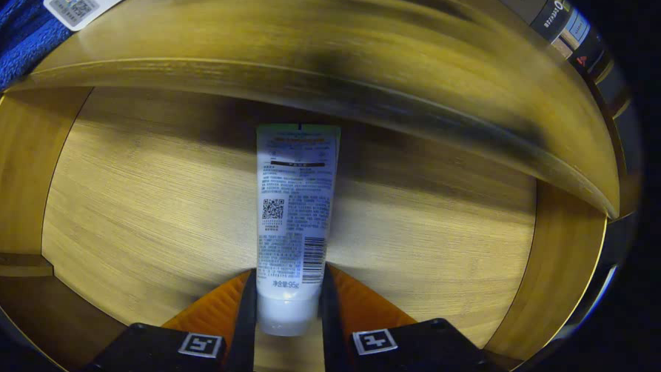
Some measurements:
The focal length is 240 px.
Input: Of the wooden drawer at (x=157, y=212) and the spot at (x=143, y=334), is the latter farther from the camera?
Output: Nope.
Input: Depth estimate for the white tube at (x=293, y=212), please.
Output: Approx. 13.3 cm.
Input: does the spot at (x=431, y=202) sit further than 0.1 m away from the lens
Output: Yep.
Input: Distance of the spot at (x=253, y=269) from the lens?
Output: Approx. 14.8 cm.
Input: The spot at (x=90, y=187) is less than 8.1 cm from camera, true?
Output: Nope.
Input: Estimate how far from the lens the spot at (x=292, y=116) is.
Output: Approx. 16.6 cm.
